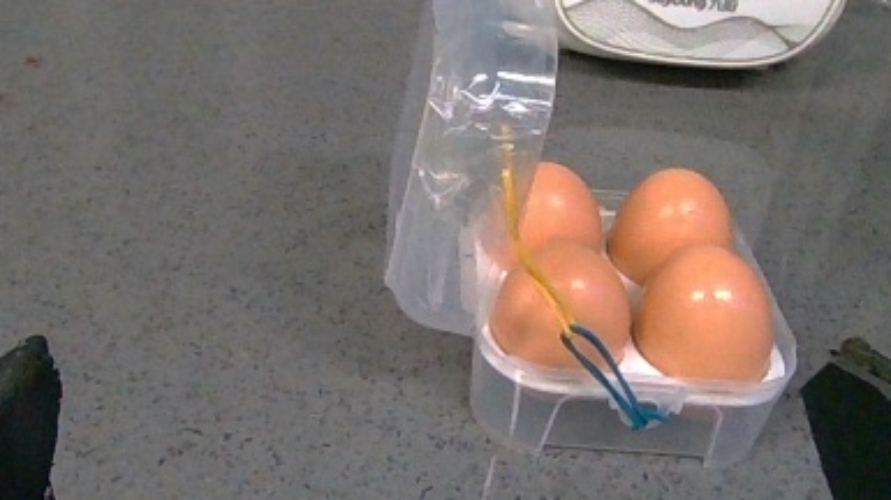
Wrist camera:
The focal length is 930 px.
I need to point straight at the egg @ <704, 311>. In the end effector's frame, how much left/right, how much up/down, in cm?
You'd move 9.7 cm right and 10.2 cm down.
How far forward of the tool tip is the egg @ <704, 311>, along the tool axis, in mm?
Approx. 140 mm.
